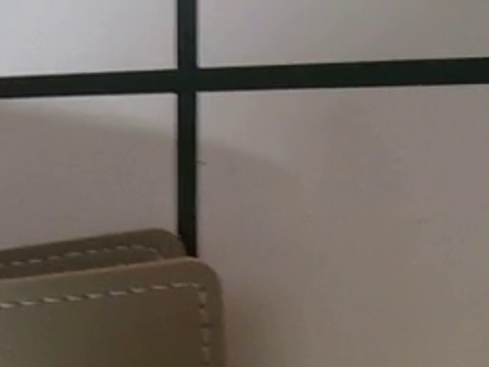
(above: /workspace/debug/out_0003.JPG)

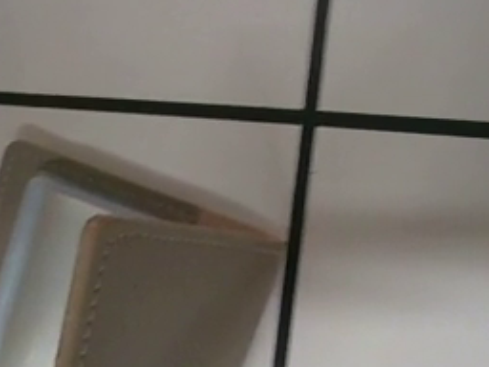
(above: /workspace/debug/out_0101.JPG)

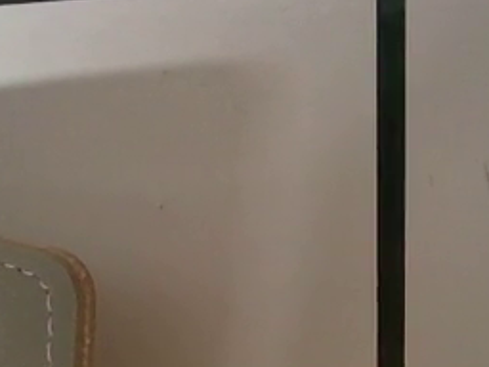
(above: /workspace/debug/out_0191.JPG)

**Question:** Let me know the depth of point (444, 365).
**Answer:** 11.0 centimetres or so.

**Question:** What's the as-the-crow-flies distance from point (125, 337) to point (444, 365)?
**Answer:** About 4.9 centimetres apart.

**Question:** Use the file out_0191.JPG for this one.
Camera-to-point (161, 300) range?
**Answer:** 11.5 centimetres or so.

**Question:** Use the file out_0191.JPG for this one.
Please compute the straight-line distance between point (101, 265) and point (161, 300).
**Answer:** About 1.1 centimetres.

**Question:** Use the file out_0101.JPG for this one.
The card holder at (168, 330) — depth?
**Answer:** Roughly 14.4 centimetres.

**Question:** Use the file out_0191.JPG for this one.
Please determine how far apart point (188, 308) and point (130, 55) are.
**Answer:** About 3.9 centimetres apart.

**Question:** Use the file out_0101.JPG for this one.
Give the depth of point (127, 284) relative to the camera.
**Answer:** Approximately 12.8 centimetres.

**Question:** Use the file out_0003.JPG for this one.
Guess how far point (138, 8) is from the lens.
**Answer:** The depth is 13.1 centimetres.

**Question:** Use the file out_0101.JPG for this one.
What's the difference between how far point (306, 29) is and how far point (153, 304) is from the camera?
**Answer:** I'd say 5.8 centimetres.

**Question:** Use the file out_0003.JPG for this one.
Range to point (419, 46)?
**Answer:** It's about 11.9 centimetres away.

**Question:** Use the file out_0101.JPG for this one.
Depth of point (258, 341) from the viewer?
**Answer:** It's roughly 19.2 centimetres from the lens.

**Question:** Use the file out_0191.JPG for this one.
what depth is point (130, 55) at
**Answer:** 11.4 centimetres.

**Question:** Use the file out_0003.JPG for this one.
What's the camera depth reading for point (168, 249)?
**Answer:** 12.7 centimetres.

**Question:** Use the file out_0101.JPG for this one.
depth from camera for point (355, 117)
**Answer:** 19.0 centimetres.

